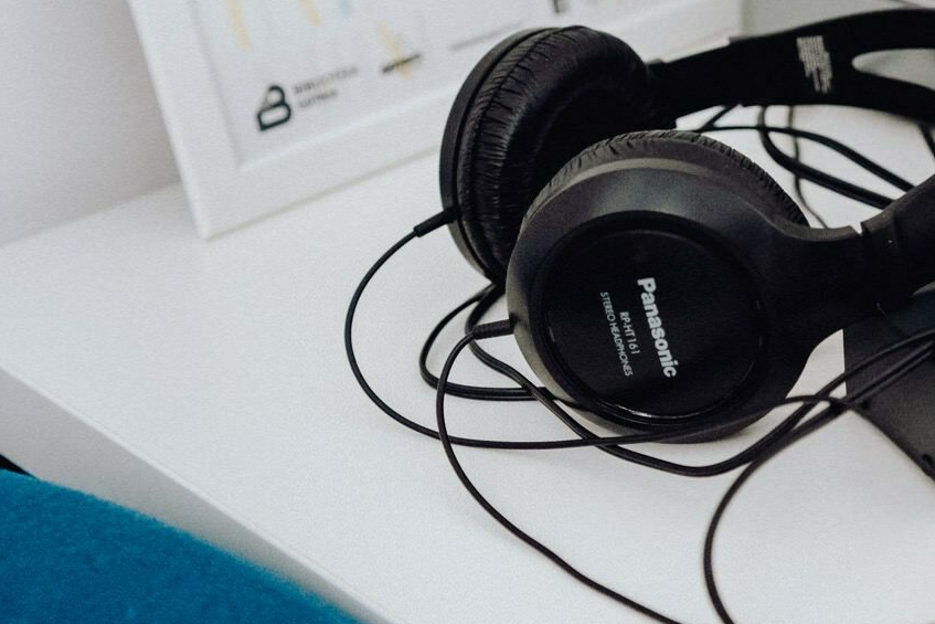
How far is the headphone ear cup at <691, 155> from me, looking through this camera? Round it. Answer in a sentence.

The depth is 78 cm.

Find the distance between the black headphones and the camera. Round it. Answer in a sentence.

It's about 76 cm away.

At what distance from the camera does the headphone headband appear? Round it. Answer in a sentence.

The headphone headband sits about 96 cm away.

